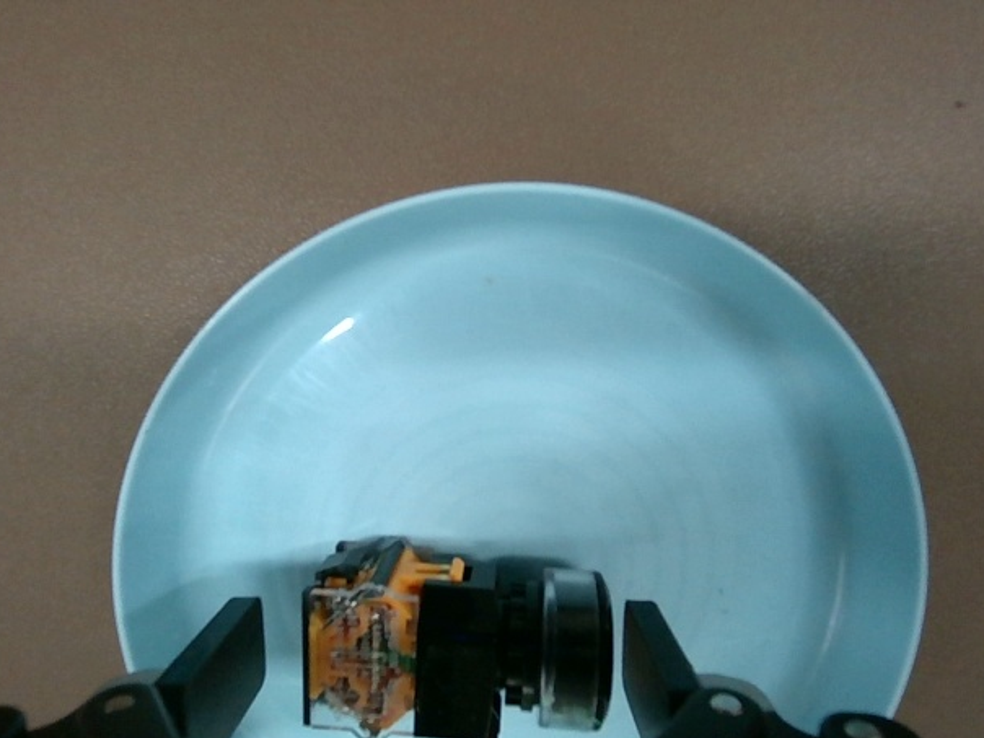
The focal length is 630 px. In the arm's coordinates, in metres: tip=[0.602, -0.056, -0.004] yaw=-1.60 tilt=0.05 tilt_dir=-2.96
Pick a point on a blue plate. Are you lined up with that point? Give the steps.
Blue plate: pixel (527, 326)
Going straight down, the gripper lands at: (442, 636)
Gap right in the image ≈ 0.022 m
Gap up in the image ≈ 0.080 m
Image right, in the arm's axes = (cos(yaw), sin(yaw)) = (cos(-1.60), sin(-1.60)) = (-0.029, -1.000)
Image up, in the arm's axes = (-sin(yaw), cos(yaw)) = (1.000, -0.029)
Move = gap right × image right + gap up × image up = 0.022 × (-0.029, -1.000) + 0.080 × (1.000, -0.029) = (0.079, -0.024) m
New position = tip + move = (0.602, -0.056) + (0.079, -0.024) = (0.681, -0.080) m
Distance to move = √(0.079² + (-0.024)²) = 0.083 m
Lined up (within 0.02 m)? 0.083 ≥ 0.02, so no
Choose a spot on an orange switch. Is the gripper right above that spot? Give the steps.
Orange switch: pixel (445, 652)
Going straight down, the gripper lands at: (442, 636)
Gap right in the image ≈ 0.003 m
Gap up in the image ≈ 0.012 m (as if seen from straight overhead; perspective puts the point's pixel below the landing spot)
Image right, in the arm's axes = (cos(yaw), sin(yaw)) = (cos(-1.60), sin(-1.60)) = (-0.029, -1.000)
Image up, in the arm's axes = (-sin(yaw), cos(yaw)) = (1.000, -0.029)
Move = gap right × image right + gap up × image up = 0.003 × (-0.029, -1.000) + 0.012 × (1.000, -0.029) = (0.012, -0.003) m
New position = tip + move = (0.602, -0.056) + (0.012, -0.003) = (0.614, -0.059) m
Distance to move = √(0.012² + (-0.003)²) = 0.012 m
Lined up (within 0.02 m)? 0.012 < 0.02, so yes
